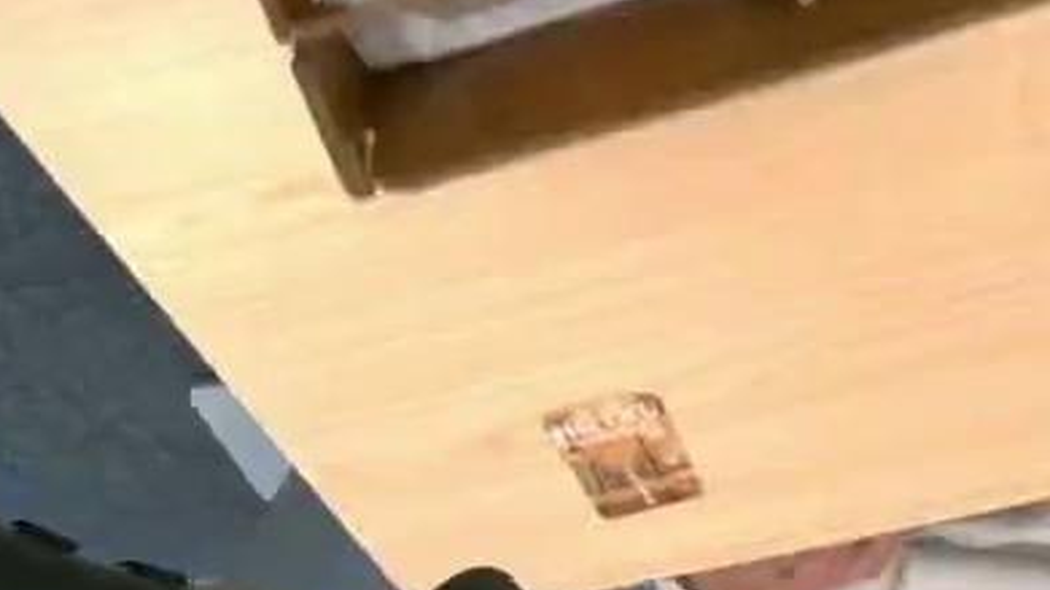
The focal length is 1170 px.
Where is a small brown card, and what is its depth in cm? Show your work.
Position in the image: (617, 453)
Edge pixels: (576, 476), (676, 429)
Size in pixels = √((676 - 576)² + (476 - 429)²) = 110 px
True size ≈ 5.5 cm
Depth = focal length × true size / size in pixels = 1170 × 5.5 / 110 = 58.5 cm
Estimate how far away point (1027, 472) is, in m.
0.582
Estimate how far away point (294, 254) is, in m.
0.440
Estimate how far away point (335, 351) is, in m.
0.481
